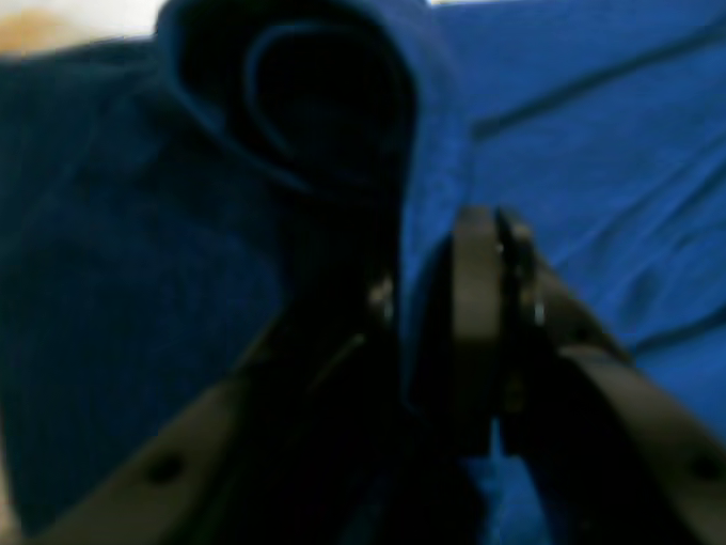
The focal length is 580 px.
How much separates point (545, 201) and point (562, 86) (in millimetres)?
46

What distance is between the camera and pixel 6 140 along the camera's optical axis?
0.528ft

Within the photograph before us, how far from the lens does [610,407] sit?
6.6 cm

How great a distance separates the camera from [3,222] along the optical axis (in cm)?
15.8

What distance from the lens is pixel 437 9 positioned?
201 millimetres

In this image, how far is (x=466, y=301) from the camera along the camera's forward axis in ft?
0.30

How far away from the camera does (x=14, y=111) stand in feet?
0.53

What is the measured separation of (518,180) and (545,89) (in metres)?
0.04

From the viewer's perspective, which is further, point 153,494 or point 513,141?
point 513,141

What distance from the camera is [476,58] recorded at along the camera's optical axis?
0.666ft

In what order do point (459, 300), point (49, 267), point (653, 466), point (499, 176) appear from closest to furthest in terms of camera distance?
1. point (653, 466)
2. point (459, 300)
3. point (49, 267)
4. point (499, 176)

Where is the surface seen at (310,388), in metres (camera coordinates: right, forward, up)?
(-0.006, 0.077, -0.015)

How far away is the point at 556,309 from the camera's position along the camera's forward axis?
8.7 centimetres

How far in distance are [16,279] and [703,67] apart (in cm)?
24.6

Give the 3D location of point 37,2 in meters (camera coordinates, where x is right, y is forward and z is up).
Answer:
(-0.087, 0.171, 0.073)

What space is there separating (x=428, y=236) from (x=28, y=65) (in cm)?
12.6

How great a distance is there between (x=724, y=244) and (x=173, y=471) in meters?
0.23

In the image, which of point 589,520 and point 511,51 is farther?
point 511,51

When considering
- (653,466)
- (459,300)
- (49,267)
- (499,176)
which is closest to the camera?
(653,466)

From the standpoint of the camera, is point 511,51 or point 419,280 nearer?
point 419,280

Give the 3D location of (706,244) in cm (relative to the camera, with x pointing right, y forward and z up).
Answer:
(13.7, 21.5, 1.1)

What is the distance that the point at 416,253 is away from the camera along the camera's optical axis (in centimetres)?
10.1

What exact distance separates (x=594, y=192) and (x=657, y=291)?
45 mm
